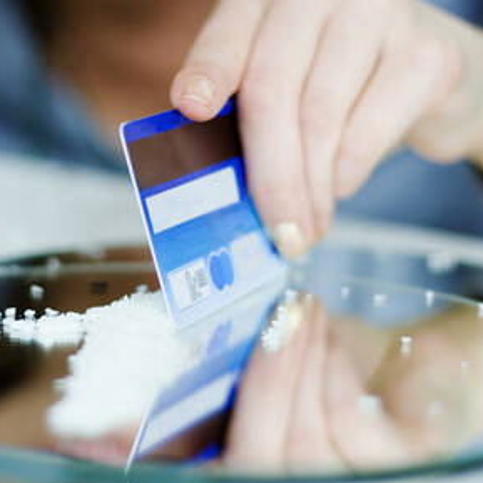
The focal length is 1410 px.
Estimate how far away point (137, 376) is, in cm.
31.8
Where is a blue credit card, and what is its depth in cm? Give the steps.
Position in the image: (198, 211)
Edge pixels: (171, 111), (223, 306)
Span in the image = √((223 − 171)² + (306 − 111)²) = 202 px
Real span ≈ 5.1 cm
Distance from the camera = focal length × real span / span in the image = 1410 × 5.1 / 202 = 35.6 cm
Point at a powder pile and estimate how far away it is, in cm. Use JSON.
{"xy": [102, 360], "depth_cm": 32.5}
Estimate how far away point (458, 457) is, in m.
0.277
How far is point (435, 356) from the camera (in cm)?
33.0
